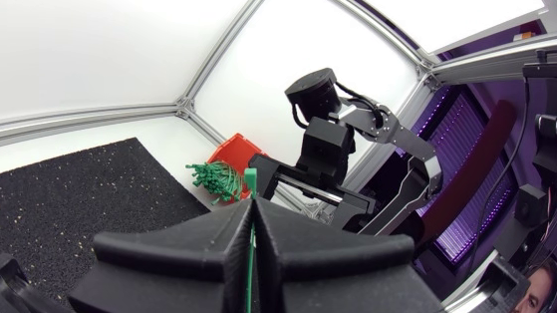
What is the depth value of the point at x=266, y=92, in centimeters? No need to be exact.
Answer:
The depth of the point at x=266, y=92 is 84 centimeters.
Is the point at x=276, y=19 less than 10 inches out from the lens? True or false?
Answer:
false
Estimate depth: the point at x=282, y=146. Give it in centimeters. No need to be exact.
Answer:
The range from the camera to the point at x=282, y=146 is 88 centimeters.
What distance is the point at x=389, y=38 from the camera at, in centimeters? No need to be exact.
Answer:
The point at x=389, y=38 is at a depth of 69 centimeters.
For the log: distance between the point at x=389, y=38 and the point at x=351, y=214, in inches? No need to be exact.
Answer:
In the real scene, the point at x=389, y=38 and the point at x=351, y=214 are separated by 30 inches, point to point.
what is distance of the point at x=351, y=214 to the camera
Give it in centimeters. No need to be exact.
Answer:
The depth of the point at x=351, y=214 is 24 centimeters.
